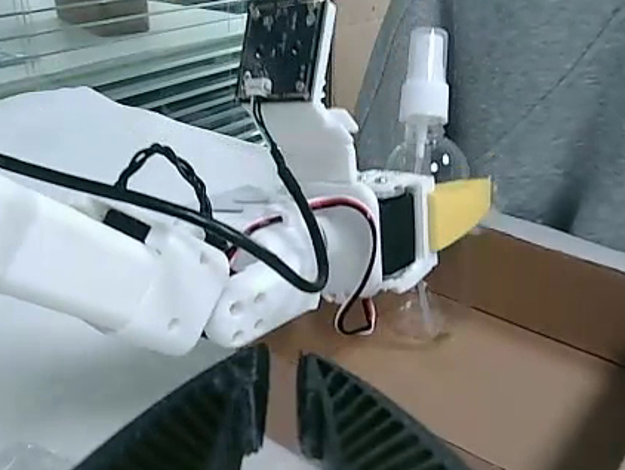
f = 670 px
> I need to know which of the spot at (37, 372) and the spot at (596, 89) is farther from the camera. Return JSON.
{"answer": "spot at (596, 89)"}
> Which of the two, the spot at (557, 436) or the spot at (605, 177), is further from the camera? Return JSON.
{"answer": "spot at (605, 177)"}
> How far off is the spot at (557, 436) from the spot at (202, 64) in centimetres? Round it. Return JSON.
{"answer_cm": 84}
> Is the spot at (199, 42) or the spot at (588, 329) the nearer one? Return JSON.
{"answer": "spot at (588, 329)"}
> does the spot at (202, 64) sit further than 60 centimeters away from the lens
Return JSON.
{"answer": true}
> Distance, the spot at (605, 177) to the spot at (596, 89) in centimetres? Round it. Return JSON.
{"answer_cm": 6}
